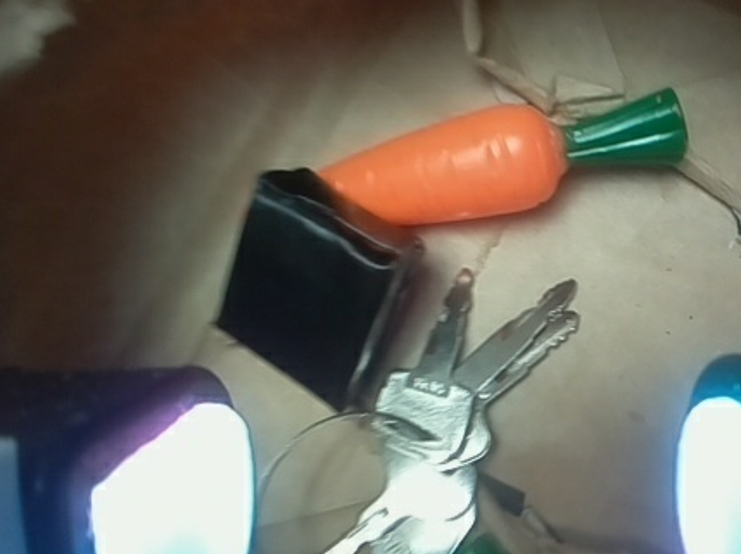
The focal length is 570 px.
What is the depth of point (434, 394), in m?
0.151
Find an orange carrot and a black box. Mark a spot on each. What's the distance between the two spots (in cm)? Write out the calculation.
Orange carrot: pixel (453, 168), depth ~ 15.1 cm
Black box: pixel (310, 287), depth ~ 14.4 cm
Difference across the image ~ 4.7 cm
Depth difference = 15.1 - 14.4 = 0.7 cm
Straight-line distance = sqrt(difference across the image**2 + depth difference**2) = sqrt(4.7**2 + 0.7**2) = 4.8 cm
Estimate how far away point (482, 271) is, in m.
0.166
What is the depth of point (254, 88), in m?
0.177
